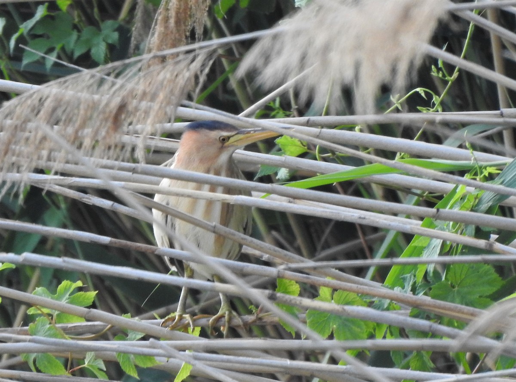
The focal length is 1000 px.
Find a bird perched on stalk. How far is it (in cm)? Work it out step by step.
Pixel: (209, 160)
Edge pixels: (191, 323), (216, 122)
Apparent size = √((216 − 191)² + (323 − 122)²) = 203 px
True size ≈ 20.5 cm
Distance = focal length × true size ÷ apparent size = 1000 × 20.5 ÷ 203 = 101.0 cm
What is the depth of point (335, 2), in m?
0.63
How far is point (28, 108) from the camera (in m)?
0.66
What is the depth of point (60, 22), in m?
1.14
